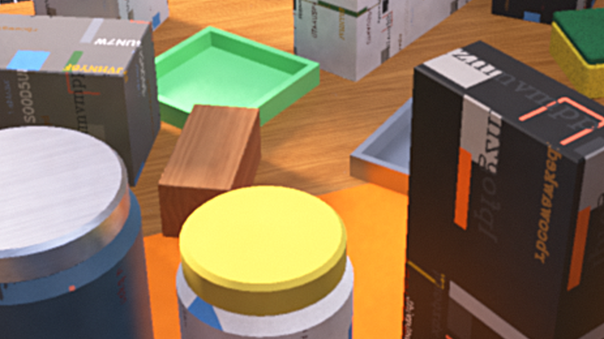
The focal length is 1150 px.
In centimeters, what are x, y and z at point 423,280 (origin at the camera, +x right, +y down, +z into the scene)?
(5.5, 5.0, 52.3)

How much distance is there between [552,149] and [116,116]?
302 mm

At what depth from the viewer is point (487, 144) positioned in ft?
1.480

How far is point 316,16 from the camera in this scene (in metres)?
0.767

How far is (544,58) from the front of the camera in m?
0.799

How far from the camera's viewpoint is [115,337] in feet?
1.417

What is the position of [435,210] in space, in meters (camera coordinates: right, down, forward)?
(0.057, 0.018, 0.496)

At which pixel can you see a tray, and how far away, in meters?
[230,76], 0.777 meters

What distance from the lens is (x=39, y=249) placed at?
1.296 ft

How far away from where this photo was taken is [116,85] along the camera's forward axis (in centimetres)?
63.8

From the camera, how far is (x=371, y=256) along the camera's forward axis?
0.622 m

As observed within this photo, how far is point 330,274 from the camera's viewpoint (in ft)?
1.318
